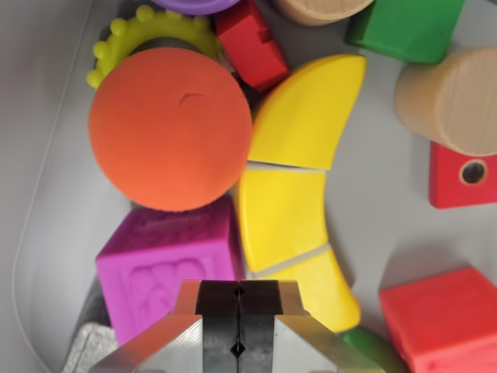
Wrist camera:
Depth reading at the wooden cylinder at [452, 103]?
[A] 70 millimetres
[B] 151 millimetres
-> [B]
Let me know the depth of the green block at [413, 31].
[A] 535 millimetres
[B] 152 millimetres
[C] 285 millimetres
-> [B]
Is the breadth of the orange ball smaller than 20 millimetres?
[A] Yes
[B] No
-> [B]
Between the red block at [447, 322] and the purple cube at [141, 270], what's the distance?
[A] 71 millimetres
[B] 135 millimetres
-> [B]
